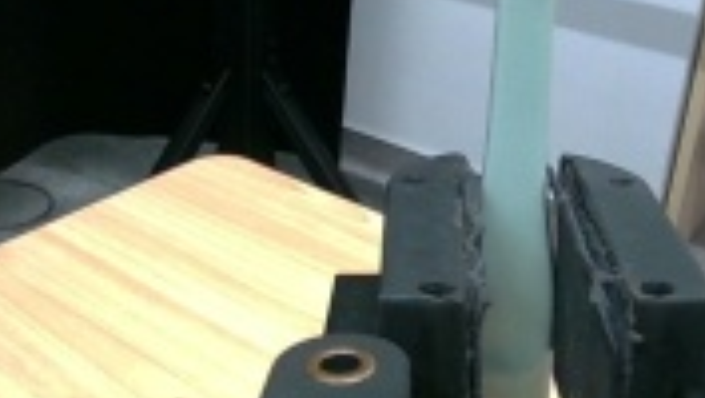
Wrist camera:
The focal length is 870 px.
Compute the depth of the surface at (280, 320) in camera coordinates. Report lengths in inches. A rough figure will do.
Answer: ~17 inches
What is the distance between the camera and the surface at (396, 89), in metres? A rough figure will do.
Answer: ~1.87 metres
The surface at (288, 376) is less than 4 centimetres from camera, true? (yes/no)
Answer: no
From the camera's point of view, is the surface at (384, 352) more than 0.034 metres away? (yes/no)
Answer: yes
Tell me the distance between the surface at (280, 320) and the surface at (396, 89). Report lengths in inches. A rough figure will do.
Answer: ~58 inches
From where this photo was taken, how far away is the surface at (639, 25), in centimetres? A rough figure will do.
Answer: ~147 centimetres
